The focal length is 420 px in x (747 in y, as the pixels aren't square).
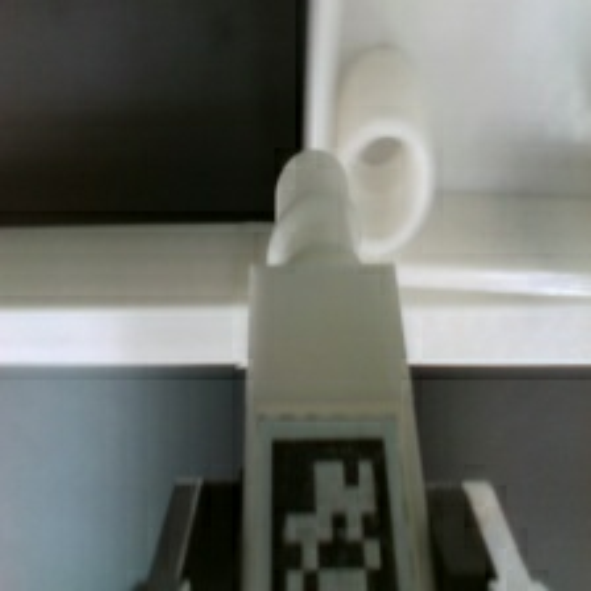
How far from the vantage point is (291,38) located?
0.500 ft

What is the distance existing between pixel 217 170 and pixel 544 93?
129 millimetres

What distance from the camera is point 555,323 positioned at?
0.164 m

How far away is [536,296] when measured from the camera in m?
0.160

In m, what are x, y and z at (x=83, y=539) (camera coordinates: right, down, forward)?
(-0.165, 0.107, 0.319)

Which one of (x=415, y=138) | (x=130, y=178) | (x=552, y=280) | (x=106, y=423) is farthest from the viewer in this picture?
(x=106, y=423)

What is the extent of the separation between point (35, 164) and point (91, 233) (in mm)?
27

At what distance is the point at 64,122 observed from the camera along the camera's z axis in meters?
0.172

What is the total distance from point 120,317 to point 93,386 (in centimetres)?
8.9

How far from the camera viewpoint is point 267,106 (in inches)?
6.45

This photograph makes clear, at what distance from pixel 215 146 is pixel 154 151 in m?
0.026

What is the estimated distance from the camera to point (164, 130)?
6.72 inches

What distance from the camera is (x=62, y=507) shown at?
0.301m

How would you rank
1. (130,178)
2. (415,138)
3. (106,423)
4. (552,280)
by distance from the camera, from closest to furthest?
1. (415,138)
2. (552,280)
3. (130,178)
4. (106,423)

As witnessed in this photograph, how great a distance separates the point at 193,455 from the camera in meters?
0.266

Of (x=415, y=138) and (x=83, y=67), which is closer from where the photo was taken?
(x=415, y=138)

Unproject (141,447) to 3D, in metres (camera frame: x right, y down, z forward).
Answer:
(-0.101, 0.056, 0.266)

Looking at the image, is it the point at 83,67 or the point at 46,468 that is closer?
the point at 83,67

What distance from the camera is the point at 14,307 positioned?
0.563ft

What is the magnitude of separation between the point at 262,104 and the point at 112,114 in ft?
0.202

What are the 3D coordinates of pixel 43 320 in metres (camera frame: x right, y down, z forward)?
(-0.105, 0.007, 0.172)

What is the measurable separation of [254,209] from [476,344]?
0.099 m
